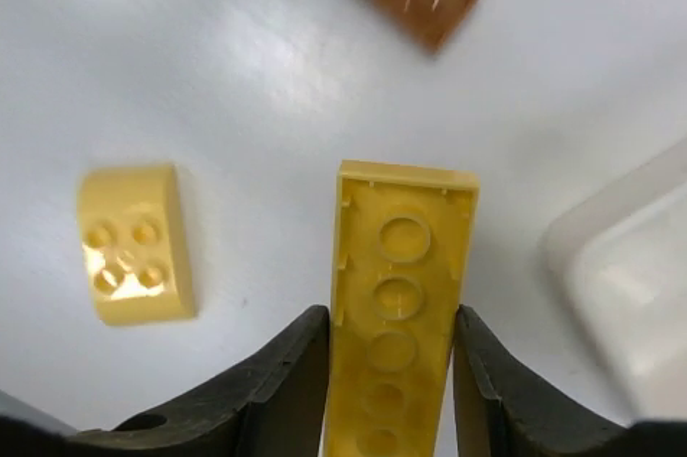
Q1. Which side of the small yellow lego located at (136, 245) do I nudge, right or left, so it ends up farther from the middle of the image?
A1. right

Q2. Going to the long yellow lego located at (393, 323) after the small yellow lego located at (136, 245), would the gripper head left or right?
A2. right

